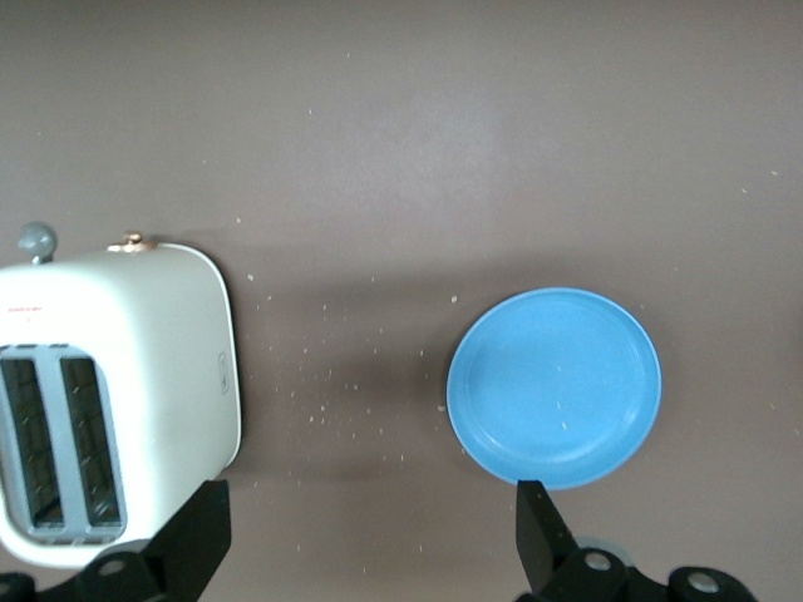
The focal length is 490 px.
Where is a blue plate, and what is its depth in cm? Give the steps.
Position in the image: (553, 388)
Endpoints: (447, 388), (660, 388)
Size in pixels = 660 - 447 = 213 px
True size ≈ 19.8 cm
Distance = focal length · true size / size in pixels = 490 · 19.8 / 213 = 45.5 cm
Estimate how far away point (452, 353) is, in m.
0.47
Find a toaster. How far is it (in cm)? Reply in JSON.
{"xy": [121, 389], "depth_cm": 32.0}
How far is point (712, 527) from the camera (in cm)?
50.0
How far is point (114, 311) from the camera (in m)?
0.31
